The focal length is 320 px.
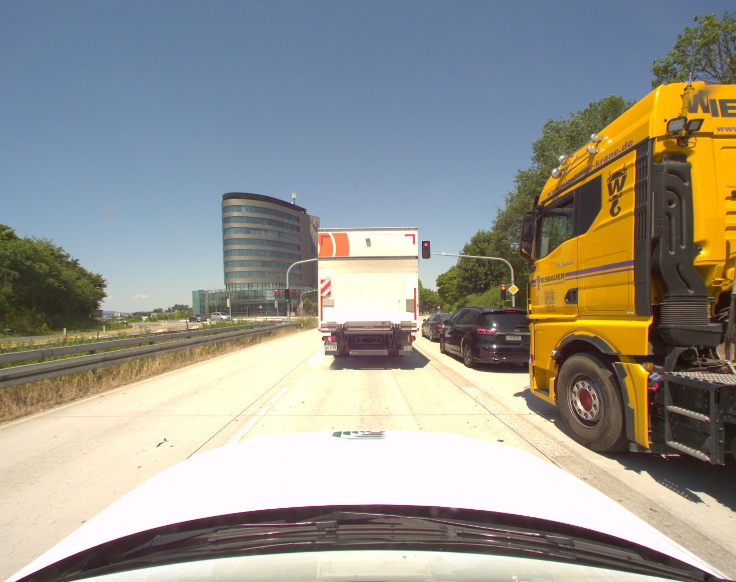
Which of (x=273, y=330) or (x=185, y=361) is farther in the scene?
(x=273, y=330)

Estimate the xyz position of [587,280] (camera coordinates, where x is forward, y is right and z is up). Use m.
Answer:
(3.76, 2.44, 0.11)

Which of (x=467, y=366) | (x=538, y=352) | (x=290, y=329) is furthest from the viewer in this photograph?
(x=290, y=329)

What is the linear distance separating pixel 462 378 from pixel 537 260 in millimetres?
3470

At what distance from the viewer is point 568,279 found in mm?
4099

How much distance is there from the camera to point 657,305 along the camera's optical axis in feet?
10.1

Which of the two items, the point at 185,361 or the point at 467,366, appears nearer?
the point at 467,366

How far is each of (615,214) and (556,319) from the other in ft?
4.88

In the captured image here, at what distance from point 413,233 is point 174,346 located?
307 inches

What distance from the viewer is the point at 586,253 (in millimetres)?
3796

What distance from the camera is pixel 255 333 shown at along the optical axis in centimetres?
1638

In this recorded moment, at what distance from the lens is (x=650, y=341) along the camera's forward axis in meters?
3.29

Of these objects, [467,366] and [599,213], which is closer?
[599,213]

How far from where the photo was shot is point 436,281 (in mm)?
74839

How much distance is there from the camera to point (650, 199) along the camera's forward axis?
307 centimetres

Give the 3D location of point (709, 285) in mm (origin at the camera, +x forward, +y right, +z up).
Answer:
(3132, 3127, 37)

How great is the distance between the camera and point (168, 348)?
364 inches

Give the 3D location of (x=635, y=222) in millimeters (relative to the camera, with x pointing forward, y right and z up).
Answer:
(3179, 2480, 616)

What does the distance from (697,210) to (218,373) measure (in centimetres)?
888

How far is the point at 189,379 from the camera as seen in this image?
7.22m

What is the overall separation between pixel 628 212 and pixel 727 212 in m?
0.74

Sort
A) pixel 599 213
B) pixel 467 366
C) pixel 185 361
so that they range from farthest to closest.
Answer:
1. pixel 185 361
2. pixel 467 366
3. pixel 599 213

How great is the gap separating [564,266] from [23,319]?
3583 cm
